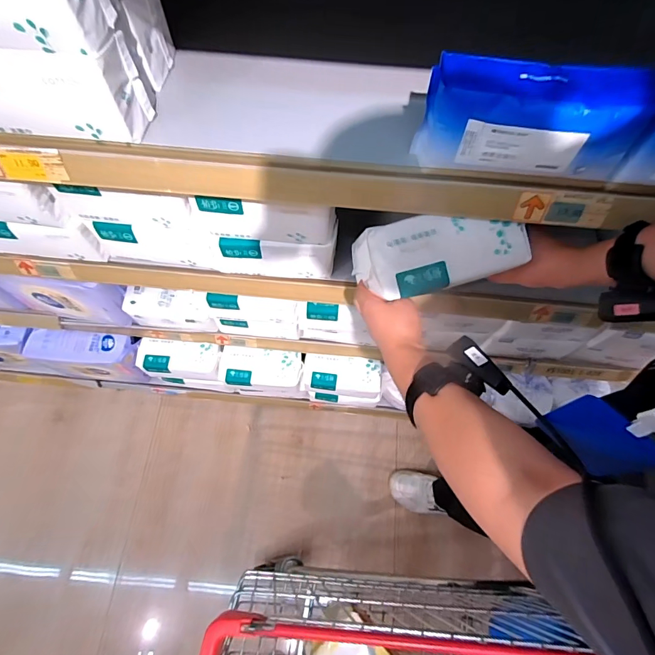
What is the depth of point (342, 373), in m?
1.003
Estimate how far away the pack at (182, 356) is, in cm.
105.1
